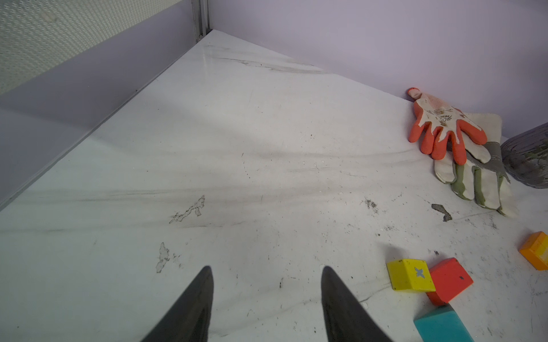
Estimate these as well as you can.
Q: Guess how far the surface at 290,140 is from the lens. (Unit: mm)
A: 328 mm
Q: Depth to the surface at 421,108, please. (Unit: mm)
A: 405 mm
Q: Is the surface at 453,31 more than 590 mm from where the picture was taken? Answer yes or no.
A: no
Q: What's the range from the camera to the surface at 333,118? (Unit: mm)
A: 376 mm
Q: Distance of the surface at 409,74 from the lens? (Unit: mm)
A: 445 mm
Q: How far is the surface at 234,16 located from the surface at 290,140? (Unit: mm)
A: 356 mm
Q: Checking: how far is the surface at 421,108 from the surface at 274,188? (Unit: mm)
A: 371 mm
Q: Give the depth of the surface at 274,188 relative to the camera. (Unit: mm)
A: 273 mm
